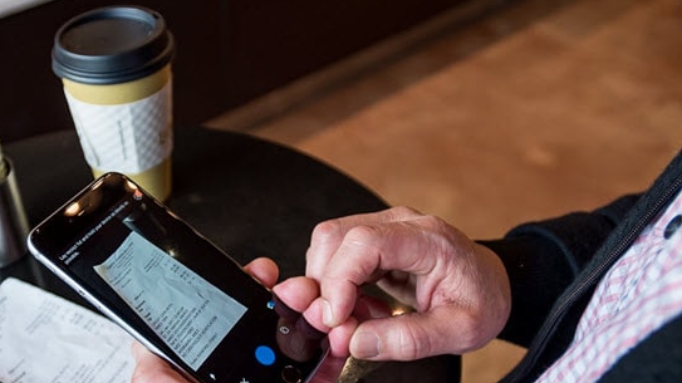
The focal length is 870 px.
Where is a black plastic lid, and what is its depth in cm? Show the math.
Location: (112, 45)
Opposite edges: (52, 55), (171, 35)
Size in pixels = √((171 - 52)² + (55 - 35)²) = 121 px
True size ≈ 8.5 cm
Depth = focal length · true size / size in pixels = 870 · 8.5 / 121 = 61.1 cm
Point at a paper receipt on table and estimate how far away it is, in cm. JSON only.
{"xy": [49, 352], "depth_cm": 58.6}
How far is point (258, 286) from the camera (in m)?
0.551
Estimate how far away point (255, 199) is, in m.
0.697
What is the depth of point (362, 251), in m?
0.517
